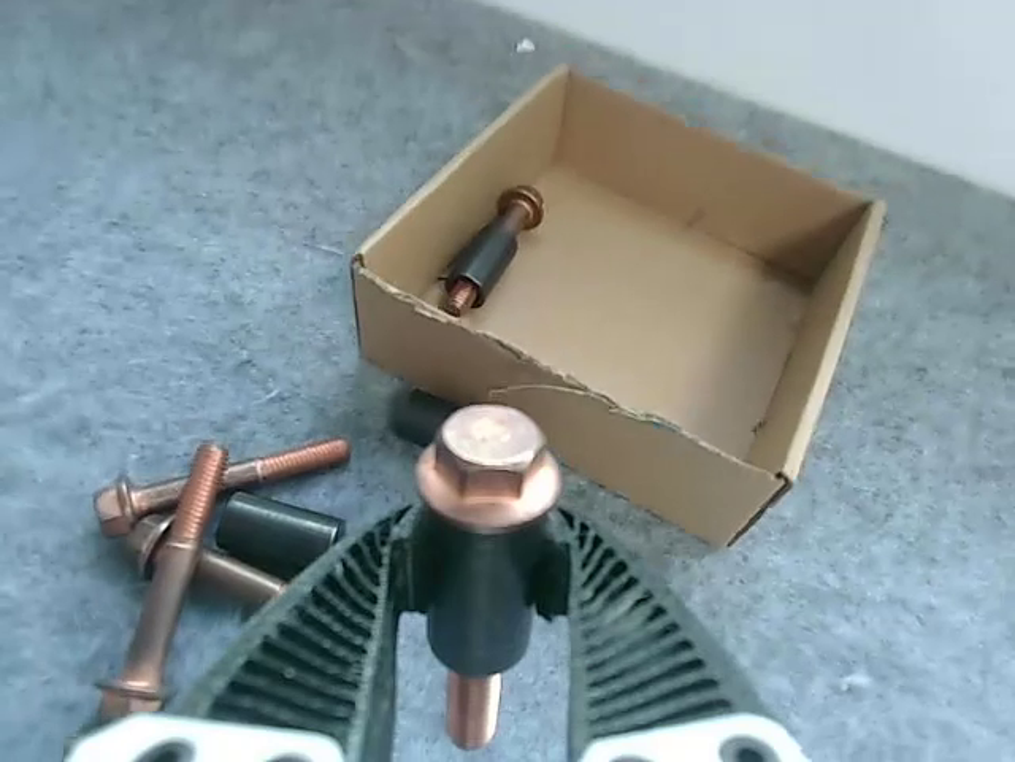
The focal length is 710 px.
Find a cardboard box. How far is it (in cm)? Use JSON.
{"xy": [663, 324], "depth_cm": 30.9}
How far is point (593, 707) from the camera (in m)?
0.081
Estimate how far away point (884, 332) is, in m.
0.331
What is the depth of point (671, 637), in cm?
9.1
